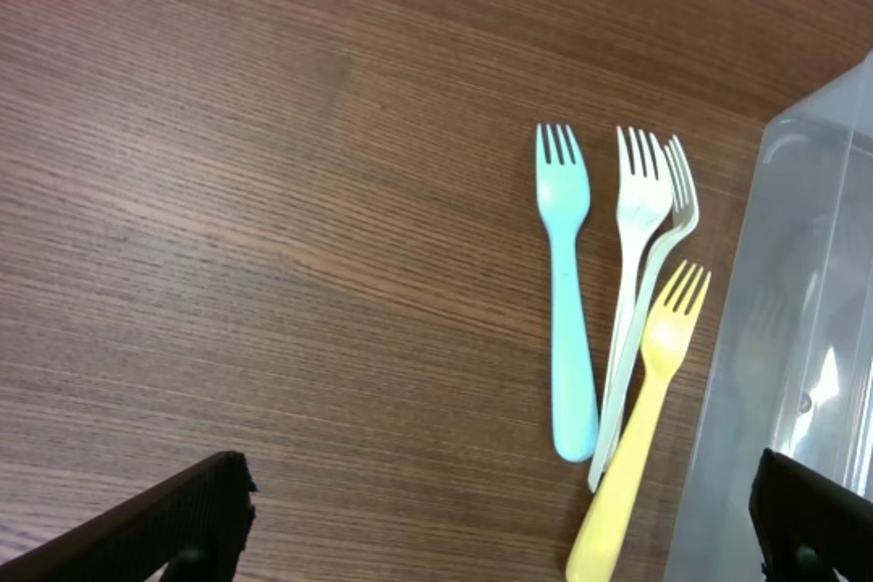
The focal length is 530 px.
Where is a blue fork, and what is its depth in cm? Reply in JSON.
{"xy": [561, 177], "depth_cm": 24.3}
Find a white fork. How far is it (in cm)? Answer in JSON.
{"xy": [681, 180], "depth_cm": 25.0}
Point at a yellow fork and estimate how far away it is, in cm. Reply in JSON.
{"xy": [676, 306], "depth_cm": 25.8}
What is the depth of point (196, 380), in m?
0.212
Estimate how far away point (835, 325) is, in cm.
28.3
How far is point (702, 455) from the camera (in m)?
0.259
